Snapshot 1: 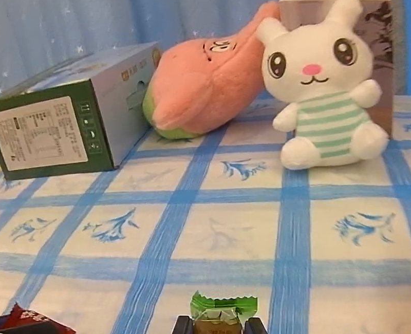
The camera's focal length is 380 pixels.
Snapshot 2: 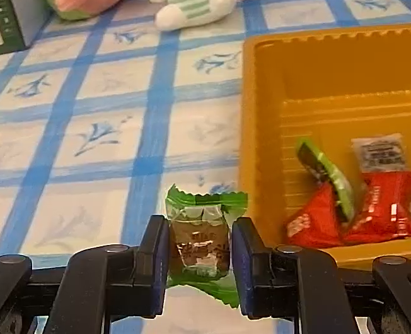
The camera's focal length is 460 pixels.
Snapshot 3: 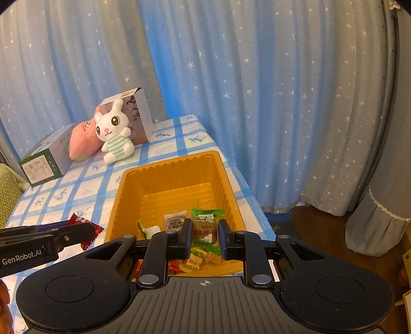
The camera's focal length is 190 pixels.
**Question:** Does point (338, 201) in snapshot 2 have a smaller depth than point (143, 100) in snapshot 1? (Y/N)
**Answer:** Y

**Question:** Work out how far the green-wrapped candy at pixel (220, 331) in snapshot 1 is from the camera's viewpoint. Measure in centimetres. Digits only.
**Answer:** 12.7

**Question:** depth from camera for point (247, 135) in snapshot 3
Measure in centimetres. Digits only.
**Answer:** 84.5

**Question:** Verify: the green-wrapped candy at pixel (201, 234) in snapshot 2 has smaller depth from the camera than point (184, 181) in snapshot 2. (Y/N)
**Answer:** Y

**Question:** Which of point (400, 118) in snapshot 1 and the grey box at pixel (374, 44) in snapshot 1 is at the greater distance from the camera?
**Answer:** point (400, 118) in snapshot 1

